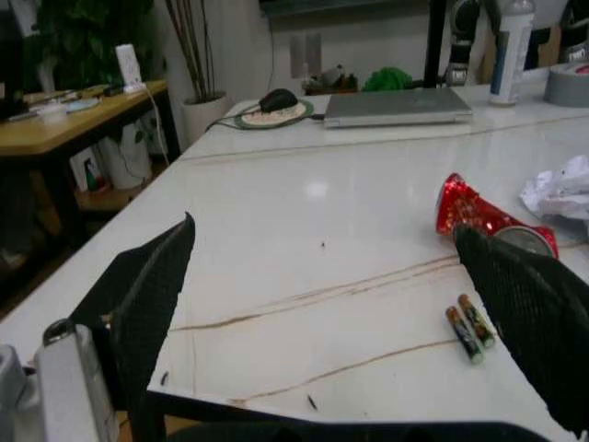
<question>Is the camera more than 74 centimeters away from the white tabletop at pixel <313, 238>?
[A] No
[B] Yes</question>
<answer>A</answer>
